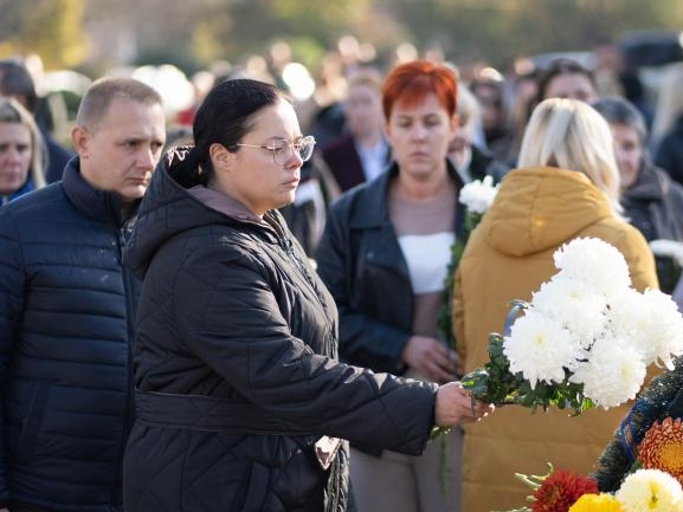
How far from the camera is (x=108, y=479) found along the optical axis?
26.9 ft

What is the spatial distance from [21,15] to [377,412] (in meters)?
53.0

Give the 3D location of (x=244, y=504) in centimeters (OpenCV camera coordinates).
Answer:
(-25, 64, 660)

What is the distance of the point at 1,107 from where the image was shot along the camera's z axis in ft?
36.3

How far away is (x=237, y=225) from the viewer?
6.74m

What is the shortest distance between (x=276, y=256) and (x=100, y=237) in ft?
5.50

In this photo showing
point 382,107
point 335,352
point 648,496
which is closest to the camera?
point 648,496

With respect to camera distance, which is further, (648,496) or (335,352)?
(335,352)

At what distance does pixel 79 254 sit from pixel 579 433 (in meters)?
1.88

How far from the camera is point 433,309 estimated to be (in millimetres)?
10235

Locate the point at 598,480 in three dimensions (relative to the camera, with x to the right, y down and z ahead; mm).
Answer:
(679, 595, 6748)

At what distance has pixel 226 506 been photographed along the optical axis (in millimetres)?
6583

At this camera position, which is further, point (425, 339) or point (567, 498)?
point (425, 339)

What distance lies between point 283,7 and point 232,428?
7274 cm

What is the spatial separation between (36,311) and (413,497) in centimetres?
228

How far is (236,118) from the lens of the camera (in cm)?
676

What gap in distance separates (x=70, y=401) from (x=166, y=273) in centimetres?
160

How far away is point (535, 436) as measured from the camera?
902cm

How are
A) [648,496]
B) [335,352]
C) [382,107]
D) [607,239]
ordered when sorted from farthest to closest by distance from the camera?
[382,107] > [607,239] > [335,352] > [648,496]

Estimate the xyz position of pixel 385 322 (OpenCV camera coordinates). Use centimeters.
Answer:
(18, 27, 1026)

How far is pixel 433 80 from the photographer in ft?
34.6

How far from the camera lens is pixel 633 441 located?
266 inches

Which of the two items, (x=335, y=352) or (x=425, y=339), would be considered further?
(x=425, y=339)
